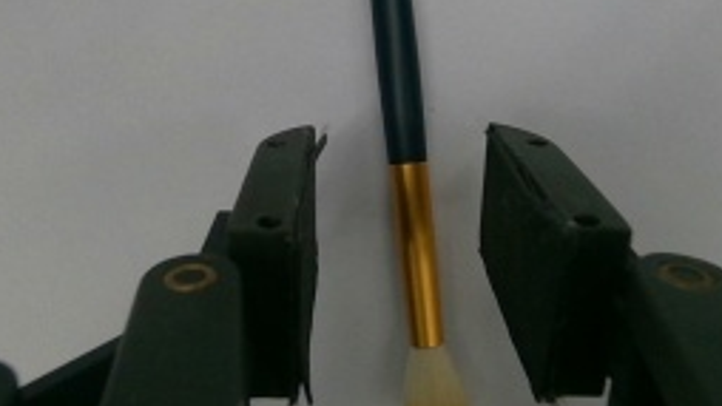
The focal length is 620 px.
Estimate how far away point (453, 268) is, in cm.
12.3
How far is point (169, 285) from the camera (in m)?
0.067
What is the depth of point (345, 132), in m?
0.124
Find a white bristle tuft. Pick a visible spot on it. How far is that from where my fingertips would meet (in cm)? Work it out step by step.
Where the fingertips would meet: at (391, 182), depth ≈ 11.4 cm
White bristle tuft: at (436, 401), depth ≈ 12.0 cm
Forward = object depth - fingertip depth = 12.0 - 11.4 = 0.6 cm
Right of the fingertips ≈ 0.9 cm
Down from the fingertips ≈ 4.3 cm
Distance = sqrt(forward^2 + right^2 + down^2) = sqrt(0.6^2 + 0.9^2 + 4.3^2) = 4.4 cm
